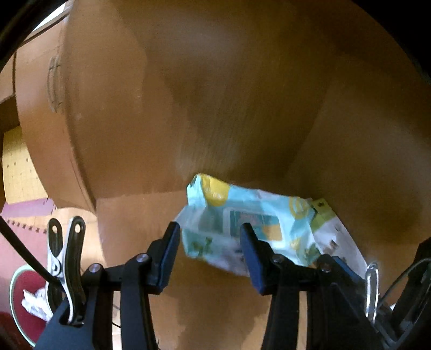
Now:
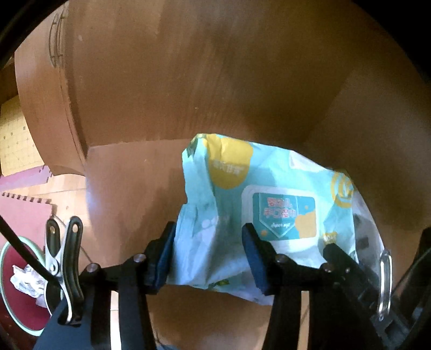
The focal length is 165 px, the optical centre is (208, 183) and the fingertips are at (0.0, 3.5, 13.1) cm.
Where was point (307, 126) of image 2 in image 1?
[285, 161]
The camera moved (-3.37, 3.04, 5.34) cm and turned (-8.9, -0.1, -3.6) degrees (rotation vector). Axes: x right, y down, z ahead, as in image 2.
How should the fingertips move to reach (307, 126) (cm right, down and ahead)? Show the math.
Match in image 1: (285, 161)
Lens distortion: too large to triangulate
Estimated depth: about 25.5 cm
Right of the camera: about 18.5 cm
Down from the camera: about -10.7 cm
From the fingertips = (right, down, depth) - fingertips = (18.5, -10.7, 25.5) - (0.0, 3.5, 13.1) = (18.5, -14.2, 12.4) cm
Between the fingers? no
